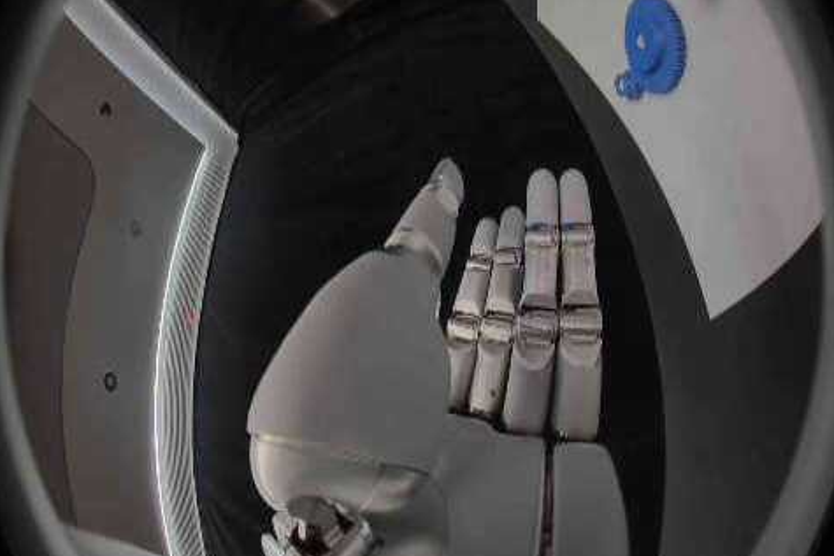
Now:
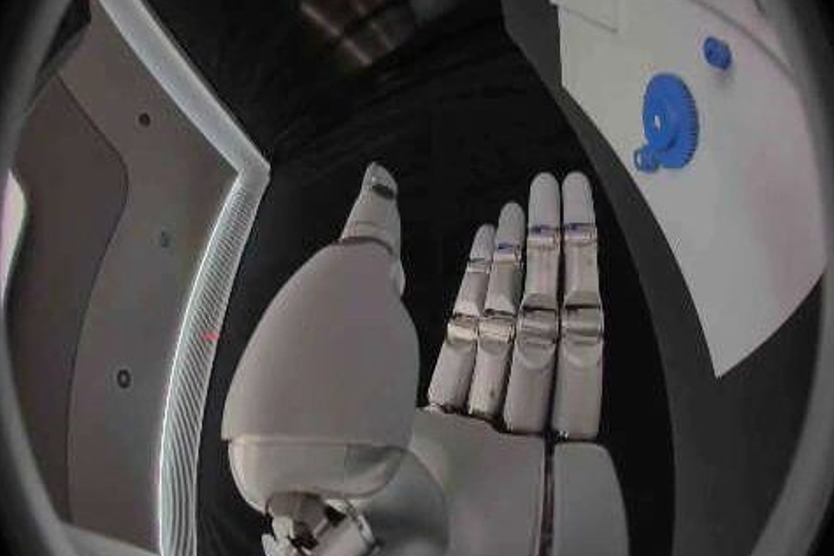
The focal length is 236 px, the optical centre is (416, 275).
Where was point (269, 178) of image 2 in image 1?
[238, 147]
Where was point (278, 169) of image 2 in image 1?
[246, 136]
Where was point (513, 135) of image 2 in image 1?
[489, 81]
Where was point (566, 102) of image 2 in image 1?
[541, 35]
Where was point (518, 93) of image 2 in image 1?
[494, 39]
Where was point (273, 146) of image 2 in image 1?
[239, 114]
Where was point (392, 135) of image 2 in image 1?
[362, 89]
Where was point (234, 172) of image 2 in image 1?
[201, 147]
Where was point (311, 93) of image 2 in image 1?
[277, 54]
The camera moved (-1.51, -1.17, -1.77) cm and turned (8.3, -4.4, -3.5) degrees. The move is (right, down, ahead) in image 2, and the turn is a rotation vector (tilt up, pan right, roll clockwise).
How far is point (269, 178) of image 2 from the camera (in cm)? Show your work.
In image 1: (238, 147)
Lens distortion: too large to triangulate
Estimated depth ≈ 153.6 cm
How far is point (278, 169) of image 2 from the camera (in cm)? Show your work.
In image 1: (246, 136)
Lens distortion: too large to triangulate
Estimated depth ≈ 151.2 cm
